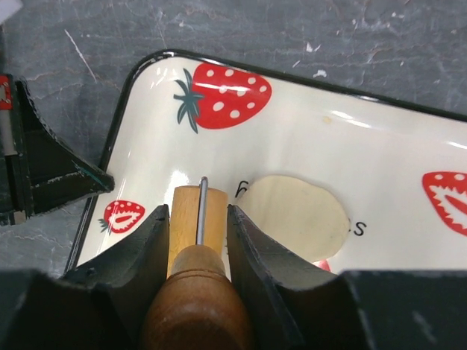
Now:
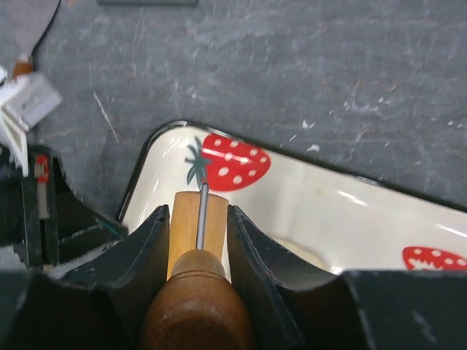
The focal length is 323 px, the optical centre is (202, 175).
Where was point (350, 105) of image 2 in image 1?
[360, 22]
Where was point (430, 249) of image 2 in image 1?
[453, 173]
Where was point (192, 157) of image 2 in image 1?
[181, 93]
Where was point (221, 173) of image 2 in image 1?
[215, 109]
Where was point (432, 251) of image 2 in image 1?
[455, 175]
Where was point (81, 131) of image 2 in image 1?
[54, 74]
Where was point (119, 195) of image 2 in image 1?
[101, 142]
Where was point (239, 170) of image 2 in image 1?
[236, 103]
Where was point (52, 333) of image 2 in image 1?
on the gripper
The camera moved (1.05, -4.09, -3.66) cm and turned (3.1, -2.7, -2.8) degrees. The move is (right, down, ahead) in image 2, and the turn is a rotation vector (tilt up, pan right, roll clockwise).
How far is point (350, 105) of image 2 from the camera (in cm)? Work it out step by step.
Match in image 1: (360, 22)
Lens distortion: small
Corrected for the turn = (360, 22) rotated by (-3.1, 2.7, 2.8) degrees = (382, 48)
Parallax in y = 48 - 105 = -57 px
Pixels from centre = 48 - 175 = -127 px
Depth = (focal length · move down - pixels from centre · move ahead) / parallax = (323 · (-4.09) - (-127) · (-3.66)) / (-57) = (-1321.07 - 464.82) / (-57) = -1785.89 / (-57) = 31.3 cm
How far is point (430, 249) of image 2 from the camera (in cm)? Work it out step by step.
Match in image 1: (453, 173)
Lens distortion: small
Corrected for the turn = (453, 173) rotated by (-3.1, 2.7, 2.8) degrees = (478, 204)
Parallax in x = 478 - 430 = 48 px
Pixels from centre = 478 - 202 = 276 px
Depth = (focal length · move right - pixels from centre · move ahead) / parallax = (323 · 1.05 - 276 · (-3.66)) / 48 = (339.15 - (-1010.16)) / 48 = 1349.31 / 48 = 28.1 cm
